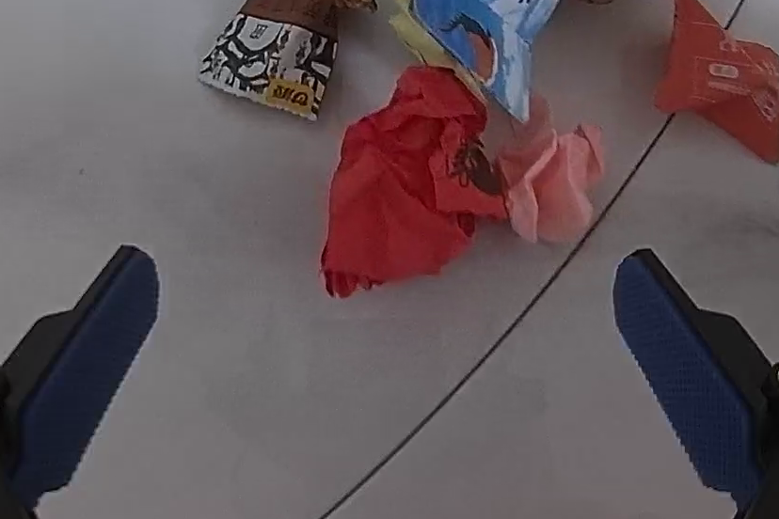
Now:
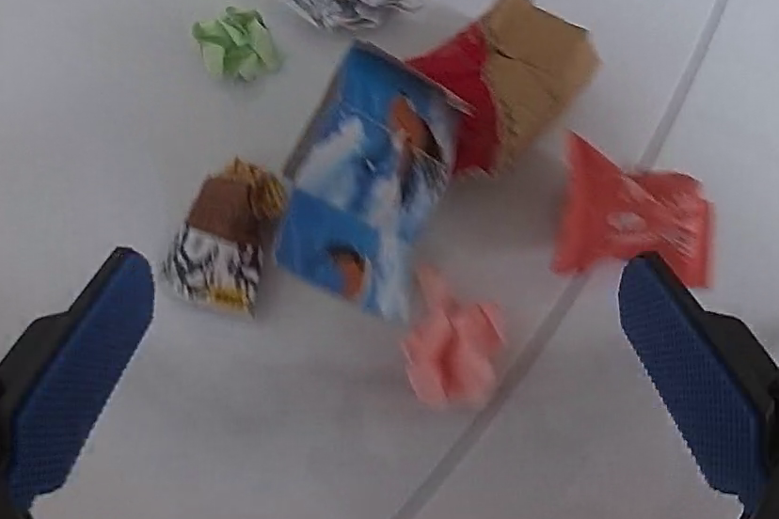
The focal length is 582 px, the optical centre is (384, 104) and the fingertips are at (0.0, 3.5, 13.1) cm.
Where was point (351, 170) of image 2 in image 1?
out of view
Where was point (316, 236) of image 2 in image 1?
[450, 2]
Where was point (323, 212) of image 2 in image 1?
out of view
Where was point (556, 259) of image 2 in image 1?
[659, 94]
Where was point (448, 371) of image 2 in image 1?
[543, 200]
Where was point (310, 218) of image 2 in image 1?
out of view
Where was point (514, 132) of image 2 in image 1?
out of view
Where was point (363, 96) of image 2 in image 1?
out of view
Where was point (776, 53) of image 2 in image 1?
out of view
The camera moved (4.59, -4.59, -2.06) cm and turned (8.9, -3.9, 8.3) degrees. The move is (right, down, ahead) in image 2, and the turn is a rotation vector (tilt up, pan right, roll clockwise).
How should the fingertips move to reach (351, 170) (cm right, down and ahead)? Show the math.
In image 1: out of view, so can't triangulate
Depth ≈ 18.5 cm
Right of the camera = (x - centre x) · depth / focal length = (351 - 384) · 18.5 / 582 = -1.0 cm
Down from the camera = (y - centre y) · depth / focal length = (170 - 104) · 18.5 / 582 = 2.1 cm
Offset = (right, down, depth) - fingertips = (-1.0, 2.1, 18.5) - (0.0, 3.5, 13.1) = (-1.0, -1.4, 5.4) cm
Would the fingertips close on that exact spot? no
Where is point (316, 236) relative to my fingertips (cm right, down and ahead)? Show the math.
In image 1: (450, 2)
Lens distortion: small
Without the rotation = (450, 2) rotated by (-8.9, 3.9, -8.3) degrees = (480, 81)
Parallax in x = 480 - 316 = 164 px
Pixels from centre = 480 - 384 = 96 px
Depth = (focal length · move right - pixels from centre · move ahead) / parallax = (582 · 4.59 - 96 · (-2.06)) / 164 = (2671.38 - (-197.76)) / 164 = 2869.14 / 164 = 17.5 cm
Right of the camera = (x - centre x) · depth / focal length = (316 - 384) · 17.5 / 582 = -2.0 cm
Down from the camera = (y - centre y) · depth / focal length = (236 - 104) · 17.5 / 582 = 4.0 cm
Offset = (right, down, depth) - fingertips = (-2.0, 4.0, 17.5) - (0.0, 3.5, 13.1) = (-2.0, 0.5, 4.4) cm
Would the fingertips close on that exact spot? no
